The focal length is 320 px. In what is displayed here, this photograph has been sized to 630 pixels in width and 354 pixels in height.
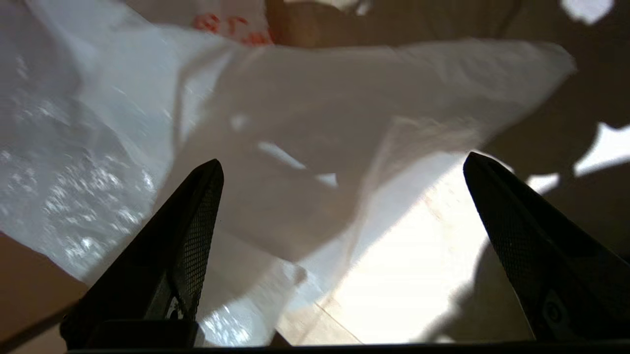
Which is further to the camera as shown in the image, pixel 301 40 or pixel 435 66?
pixel 301 40

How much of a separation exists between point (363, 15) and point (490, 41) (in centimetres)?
10.2

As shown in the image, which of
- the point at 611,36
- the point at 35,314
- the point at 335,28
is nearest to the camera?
the point at 611,36

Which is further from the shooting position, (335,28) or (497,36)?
(335,28)

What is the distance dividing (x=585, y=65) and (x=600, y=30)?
0.063ft

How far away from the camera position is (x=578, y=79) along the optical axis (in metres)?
0.204

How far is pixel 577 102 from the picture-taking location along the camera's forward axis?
0.679 ft

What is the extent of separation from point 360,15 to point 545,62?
14.1cm

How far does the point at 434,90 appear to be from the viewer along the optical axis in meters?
0.239

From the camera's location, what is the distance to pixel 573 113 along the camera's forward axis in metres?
0.210

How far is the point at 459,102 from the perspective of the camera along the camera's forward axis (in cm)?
23.6

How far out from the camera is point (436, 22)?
0.788ft

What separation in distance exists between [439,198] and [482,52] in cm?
11.8

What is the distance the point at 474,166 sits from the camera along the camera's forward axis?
13.3 centimetres

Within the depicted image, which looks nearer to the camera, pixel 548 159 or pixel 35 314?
pixel 548 159

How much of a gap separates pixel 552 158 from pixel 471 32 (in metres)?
0.106

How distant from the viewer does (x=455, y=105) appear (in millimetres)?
238

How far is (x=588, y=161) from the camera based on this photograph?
0.213 meters

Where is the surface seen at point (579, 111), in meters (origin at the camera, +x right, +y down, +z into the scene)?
(0.173, -0.046, 0.208)

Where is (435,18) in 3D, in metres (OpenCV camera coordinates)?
(0.091, -0.123, 0.240)

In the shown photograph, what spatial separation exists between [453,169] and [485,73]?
79mm

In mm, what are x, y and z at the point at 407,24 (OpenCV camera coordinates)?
(73, -124, 252)

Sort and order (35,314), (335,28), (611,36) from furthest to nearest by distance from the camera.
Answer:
1. (35,314)
2. (335,28)
3. (611,36)
